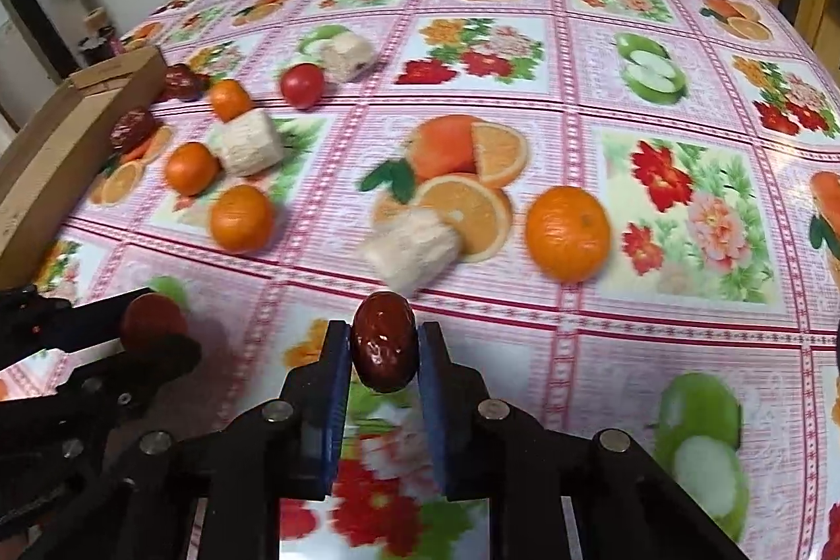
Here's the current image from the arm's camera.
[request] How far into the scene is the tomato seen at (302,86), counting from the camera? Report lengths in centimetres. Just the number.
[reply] 23.5
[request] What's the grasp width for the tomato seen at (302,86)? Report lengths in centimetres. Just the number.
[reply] 3.0
